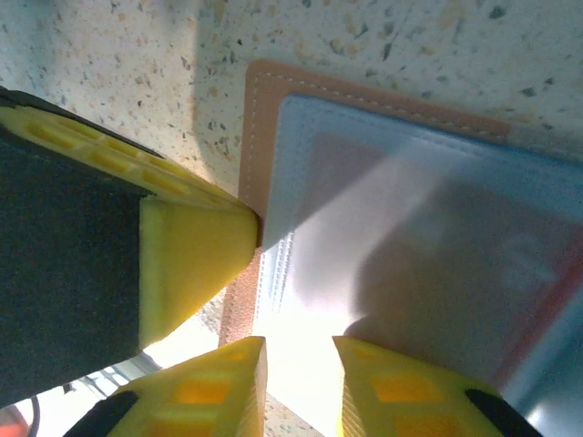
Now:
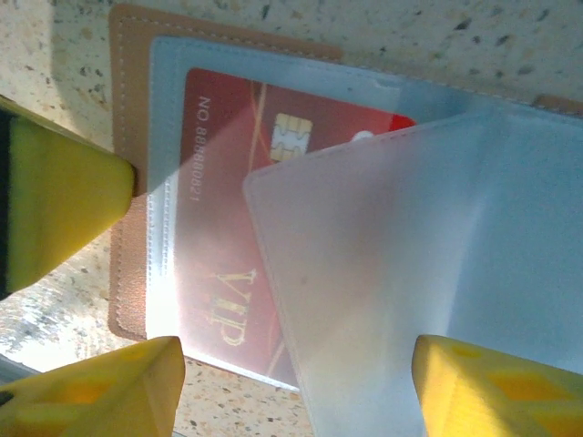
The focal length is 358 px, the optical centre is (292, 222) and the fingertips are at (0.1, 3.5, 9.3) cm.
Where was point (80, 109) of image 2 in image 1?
[208, 160]
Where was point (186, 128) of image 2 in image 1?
[305, 191]
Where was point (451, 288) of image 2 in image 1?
out of view
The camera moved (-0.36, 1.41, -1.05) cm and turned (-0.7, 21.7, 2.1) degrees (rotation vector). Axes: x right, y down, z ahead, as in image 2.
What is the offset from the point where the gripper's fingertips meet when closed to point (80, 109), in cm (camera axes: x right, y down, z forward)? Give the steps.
Same point in image 1: (208, 160)
Lens distortion: small
Without the rotation = (208, 160) rotated by (0.7, -21.7, -2.1) degrees = (39, 150)
Shift in x = 39 - 80 = -41 px
Pixels from centre = 39 - 292 = -253 px
Depth = (focal length * move right - pixels from centre * move ahead) / shift = (358 * (-0.36) - (-253) * (-1.05)) / (-41) = (-128.88 - 265.65) / (-41) = -394.53 / (-41) = 9.6 cm
Right of the camera = (x - centre x) * depth / focal length = (80 - 292) * 9.6 / 358 = -5.7 cm
Down from the camera = (y - centre y) * depth / focal length = (109 - 222) * 9.6 / 358 = -3.0 cm
Offset = (right, down, depth) - fingertips = (-5.7, -3.0, 9.6) - (0.1, 3.5, 9.3) = (-5.8, -6.5, 0.3) cm
Between the fingers? no
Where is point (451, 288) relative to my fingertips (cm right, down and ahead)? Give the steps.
Same point in image 1: out of view, so can't triangulate
Estimated depth: about 9.2 cm
Right of the camera = (x - centre x) * depth / focal length = (451 - 292) * 9.2 / 358 = 4.1 cm
Down from the camera = (y - centre y) * depth / focal length = (288 - 222) * 9.2 / 358 = 1.7 cm
Offset = (right, down, depth) - fingertips = (4.1, 1.7, 9.2) - (0.1, 3.5, 9.3) = (4.0, -1.8, -0.1) cm
Between the fingers? maybe
